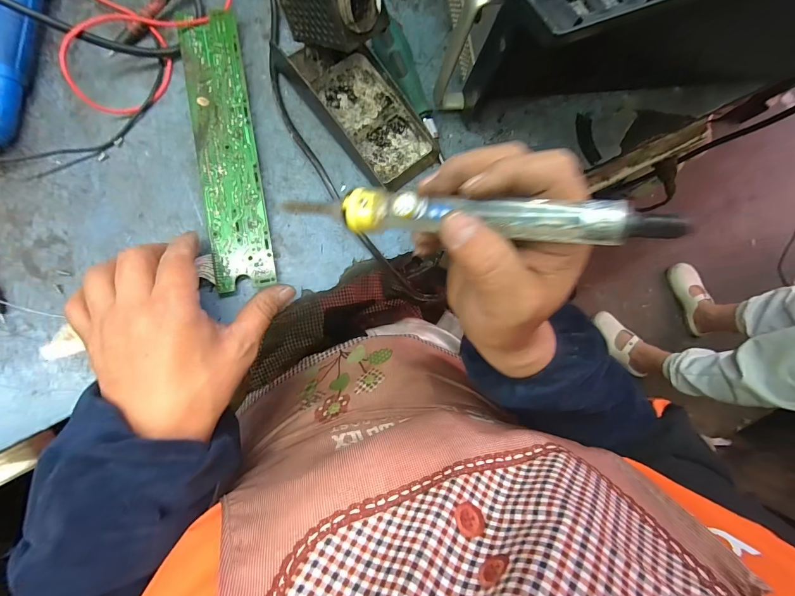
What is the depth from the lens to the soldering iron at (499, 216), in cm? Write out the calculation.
Edges: (282, 206), (691, 228)
Physical size across the view ≈ 21.4 cm
Size in the image = sqrt((691 - 282)^2 + (228 - 206)^2) = 410 px
Focal length ≈ 360 px
Distance from the camera = focal length * physical size / size in the image = 360 * 21.4 / 410 = 18.8 cm
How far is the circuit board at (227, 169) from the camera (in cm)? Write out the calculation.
Edges: (213, 10), (256, 287)
Physical size across the view ≈ 24.6 cm
Size in the image = sqrt((256 - 213)^2 + (287 - 10)^2) = 280 px
Distance from the camera = focal length * physical size / size in the image = 360 * 24.6 / 280 = 31.6 cm
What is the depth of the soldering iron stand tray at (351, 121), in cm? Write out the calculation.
Edges: (272, 44), (395, 189)
Physical size across the view ≈ 17.5 cm
Size in the image = sqrt((395 - 272)^2 + (189 - 44)^2) = 190 px
Distance from the camera = focal length * physical size / size in the image = 360 * 17.5 / 190 = 33.2 cm
